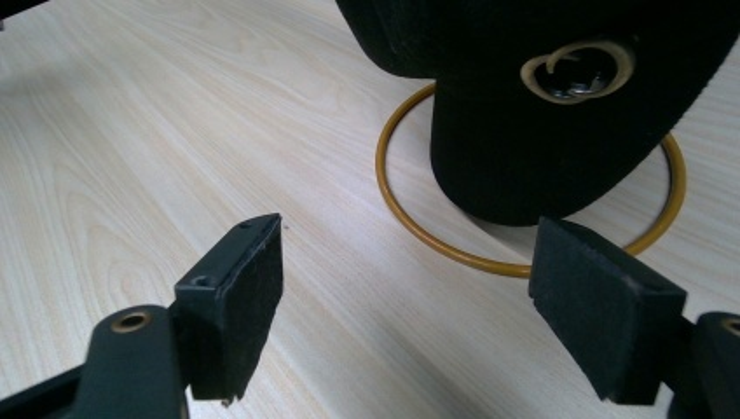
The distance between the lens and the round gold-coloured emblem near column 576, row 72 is 0.09 m.
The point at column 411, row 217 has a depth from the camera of 0.20 m.
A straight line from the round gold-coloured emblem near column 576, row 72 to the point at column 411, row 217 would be 0.12 m long.
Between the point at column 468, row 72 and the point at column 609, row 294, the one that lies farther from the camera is the point at column 468, row 72.
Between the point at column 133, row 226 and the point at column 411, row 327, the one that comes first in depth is the point at column 411, row 327.
